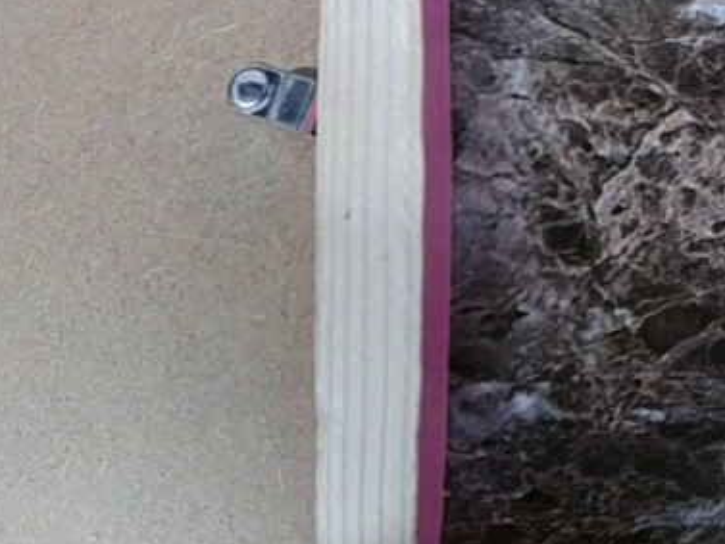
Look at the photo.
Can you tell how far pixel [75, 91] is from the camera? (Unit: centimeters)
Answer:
About 10.6 centimeters.
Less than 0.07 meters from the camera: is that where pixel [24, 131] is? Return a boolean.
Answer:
false
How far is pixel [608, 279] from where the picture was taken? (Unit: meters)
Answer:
Maybe 0.092 meters.
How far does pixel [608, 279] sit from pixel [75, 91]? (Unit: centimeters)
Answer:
I get 9.4 centimeters.
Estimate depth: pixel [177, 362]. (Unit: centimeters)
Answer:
Pixel [177, 362] sits about 10.2 centimeters away.
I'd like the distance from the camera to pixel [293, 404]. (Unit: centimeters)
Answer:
The depth is 9.8 centimeters.
